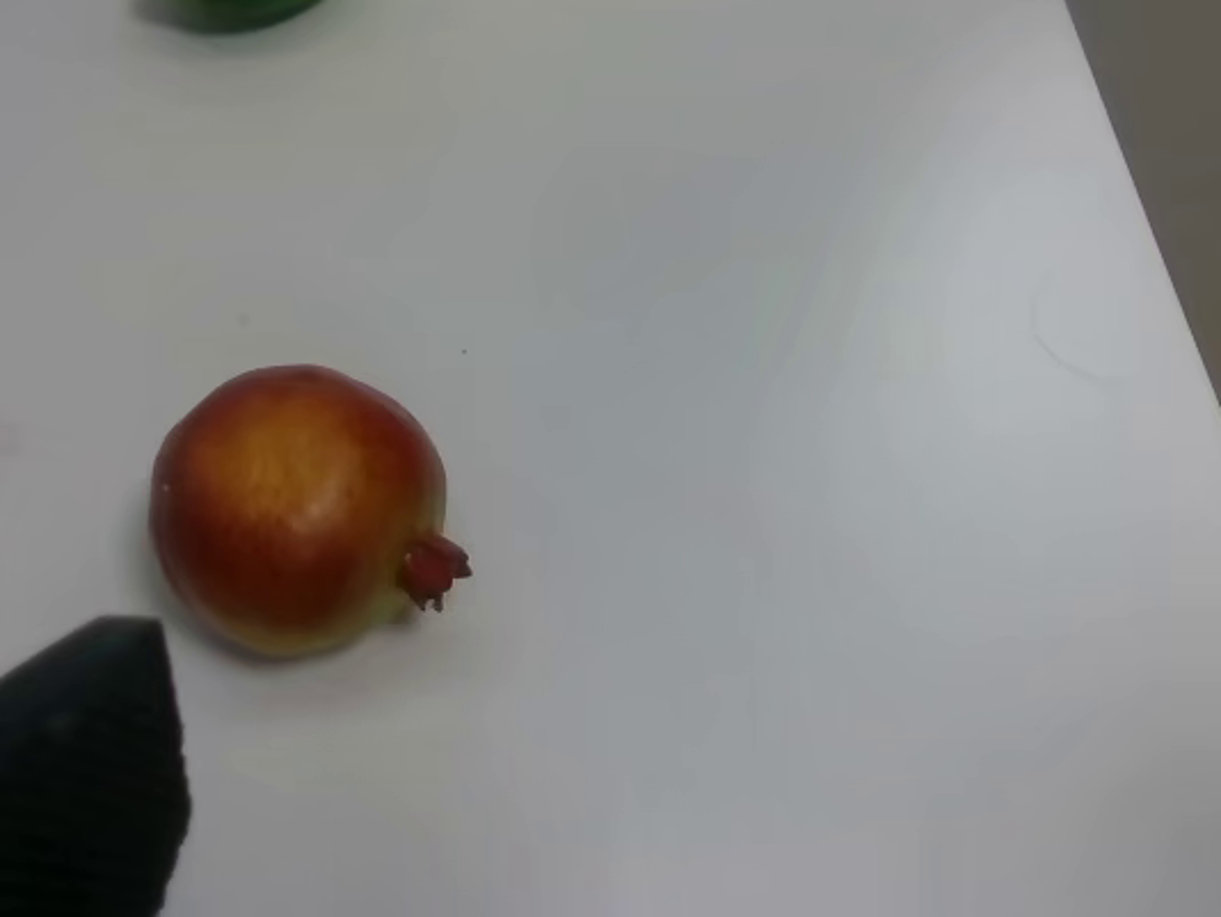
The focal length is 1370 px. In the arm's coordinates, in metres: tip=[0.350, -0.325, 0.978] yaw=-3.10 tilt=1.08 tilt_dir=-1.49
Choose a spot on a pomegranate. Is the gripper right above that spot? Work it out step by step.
Pomegranate: at (300, 508)
Where the gripper would land: below the image
Offset right in the image ≈ -0.119 m
Offset up in the image ≈ 0.139 m
Image right, in the arm's axes = (cos(yaw), sin(yaw)) = (cos(-3.10), sin(-3.10)) = (-0.999, -0.042)
Image up, in the arm's axes = (-sin(yaw), cos(yaw)) = (0.042, -0.999)
Move = offset right · image right + offset up · image up = -0.119 · (-0.999, -0.042) + 0.139 · (0.042, -0.999) = (0.125, -0.134) m
New position = tip + move = (0.350, -0.325) + (0.125, -0.134) = (0.475, -0.459) m
Distance to move = √(0.125² + (-0.134)²) = 0.183 m
Lined up (within 0.02 m)? 0.183 ≥ 0.02, so no
